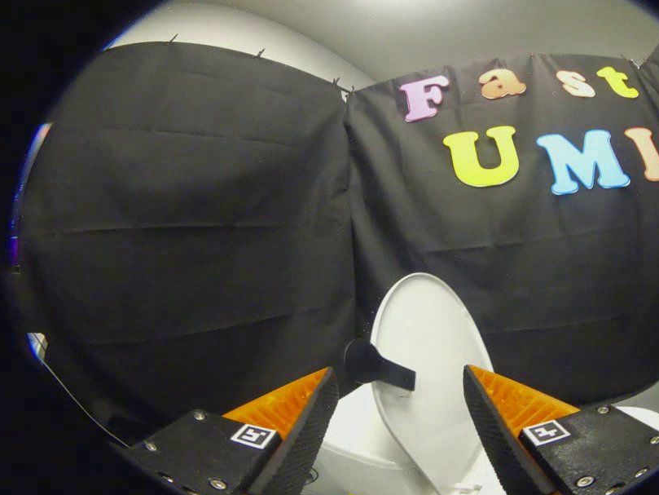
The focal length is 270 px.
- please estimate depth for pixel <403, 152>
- ~1081 millimeters
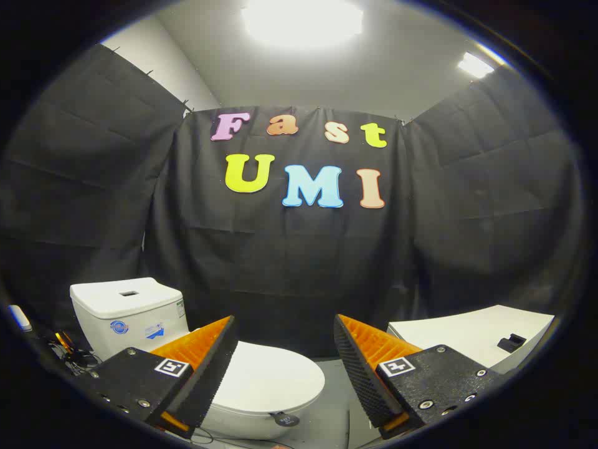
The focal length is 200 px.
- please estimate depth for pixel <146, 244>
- ~1053 millimeters
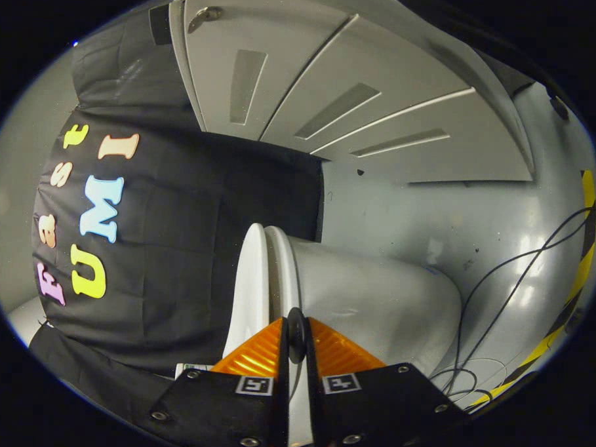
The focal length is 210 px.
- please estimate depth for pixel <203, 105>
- ~272 millimeters
